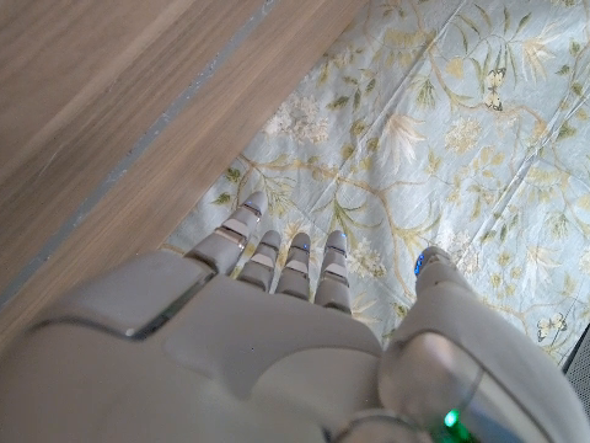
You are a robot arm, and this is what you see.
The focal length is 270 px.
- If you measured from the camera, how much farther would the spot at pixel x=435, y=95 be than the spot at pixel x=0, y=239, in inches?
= 13.6
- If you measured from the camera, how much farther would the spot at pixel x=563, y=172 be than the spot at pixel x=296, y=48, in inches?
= 5.9
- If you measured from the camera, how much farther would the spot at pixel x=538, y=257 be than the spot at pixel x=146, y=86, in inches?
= 13.9
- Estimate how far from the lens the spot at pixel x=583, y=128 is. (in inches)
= 22.8
